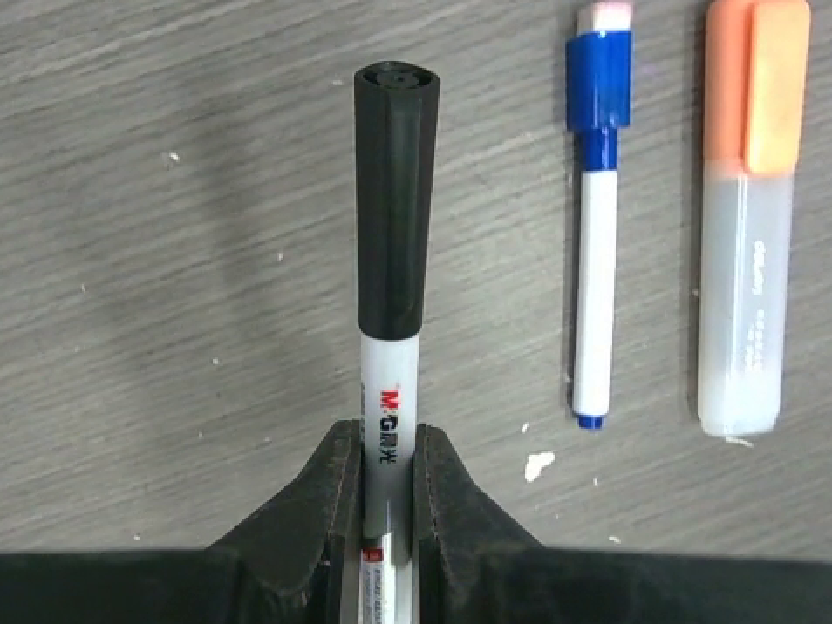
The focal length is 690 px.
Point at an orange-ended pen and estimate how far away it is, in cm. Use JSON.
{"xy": [757, 49], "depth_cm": 16.5}
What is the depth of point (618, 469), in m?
0.207
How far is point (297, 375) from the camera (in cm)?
18.6
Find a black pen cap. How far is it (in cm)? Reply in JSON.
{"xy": [396, 93], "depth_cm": 9.3}
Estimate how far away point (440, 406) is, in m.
0.194
